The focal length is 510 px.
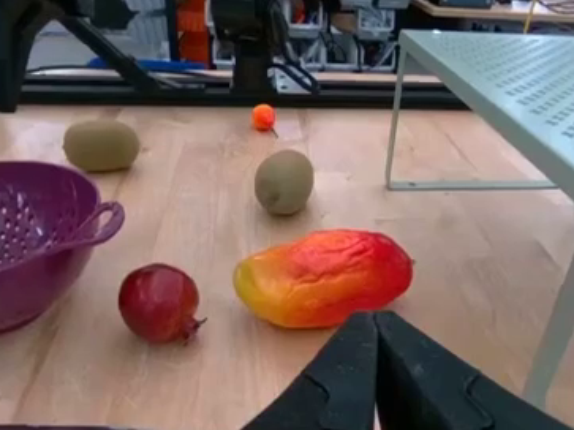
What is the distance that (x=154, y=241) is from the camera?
435 mm

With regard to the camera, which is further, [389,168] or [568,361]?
[389,168]

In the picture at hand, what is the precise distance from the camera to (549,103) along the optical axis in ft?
0.920

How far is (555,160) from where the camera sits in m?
0.217

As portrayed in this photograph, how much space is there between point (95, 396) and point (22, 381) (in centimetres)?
4.5

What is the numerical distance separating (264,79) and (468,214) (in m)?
0.368

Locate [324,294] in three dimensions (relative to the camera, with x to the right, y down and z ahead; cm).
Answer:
(2.5, 5.1, 32.1)

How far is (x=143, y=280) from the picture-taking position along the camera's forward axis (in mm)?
318

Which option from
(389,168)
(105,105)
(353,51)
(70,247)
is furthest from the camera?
(353,51)

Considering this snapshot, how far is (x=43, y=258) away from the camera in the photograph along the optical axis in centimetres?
28.5

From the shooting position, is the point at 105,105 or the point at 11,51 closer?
the point at 11,51

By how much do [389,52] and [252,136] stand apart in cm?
198.9

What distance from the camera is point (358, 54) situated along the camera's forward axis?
2.433 metres

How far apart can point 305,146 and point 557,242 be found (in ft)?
0.995

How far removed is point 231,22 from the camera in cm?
66.4

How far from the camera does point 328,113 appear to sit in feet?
2.383

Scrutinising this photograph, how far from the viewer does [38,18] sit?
0.361m

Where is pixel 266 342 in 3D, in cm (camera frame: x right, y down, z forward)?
(-1.3, 8.4, 33.1)

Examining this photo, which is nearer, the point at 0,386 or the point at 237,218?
the point at 0,386

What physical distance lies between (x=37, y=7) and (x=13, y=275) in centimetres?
19.0

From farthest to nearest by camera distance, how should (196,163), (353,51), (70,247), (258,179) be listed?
(353,51) > (196,163) > (258,179) > (70,247)

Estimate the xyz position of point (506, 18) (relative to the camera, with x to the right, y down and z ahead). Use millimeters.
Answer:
(988, -882, 2255)

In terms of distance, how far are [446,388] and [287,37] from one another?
69.7 cm
